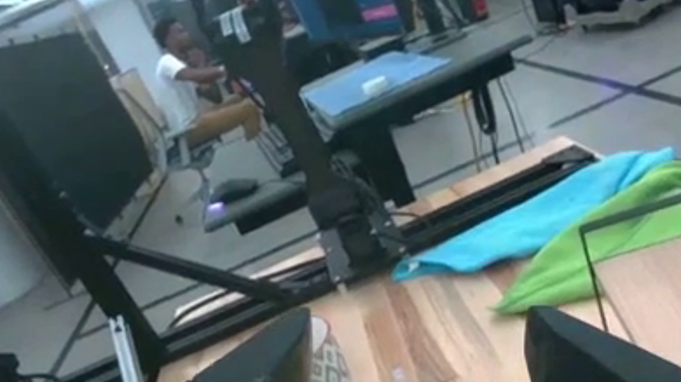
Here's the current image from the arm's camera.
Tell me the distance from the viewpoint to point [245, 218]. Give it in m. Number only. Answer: 1.20
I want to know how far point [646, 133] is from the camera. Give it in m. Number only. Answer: 2.85
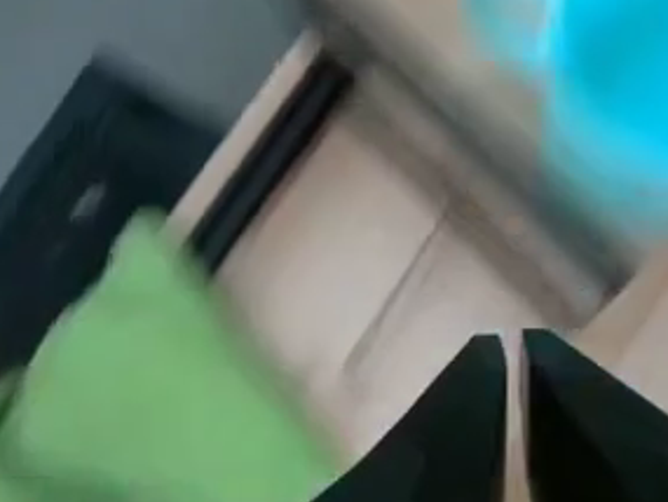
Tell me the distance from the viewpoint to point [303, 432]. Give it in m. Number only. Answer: 0.42
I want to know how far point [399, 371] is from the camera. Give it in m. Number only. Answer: 0.43
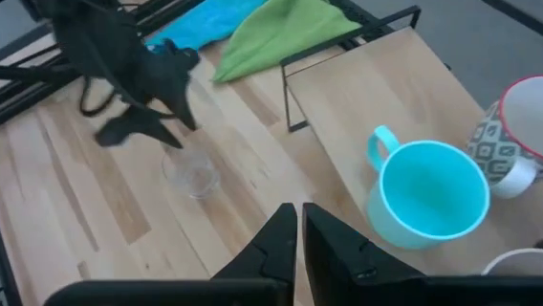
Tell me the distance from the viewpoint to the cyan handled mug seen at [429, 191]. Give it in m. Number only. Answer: 0.31
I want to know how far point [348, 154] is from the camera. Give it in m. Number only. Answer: 0.38
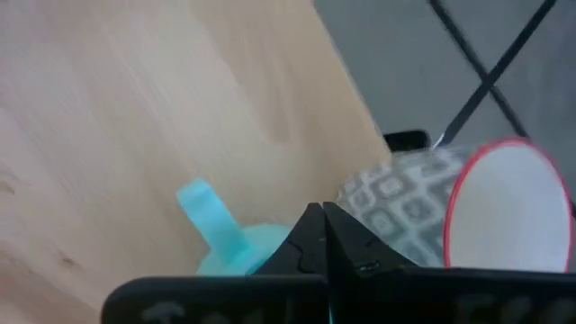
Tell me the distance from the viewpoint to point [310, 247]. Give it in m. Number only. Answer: 0.07
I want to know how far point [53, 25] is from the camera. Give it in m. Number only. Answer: 0.16
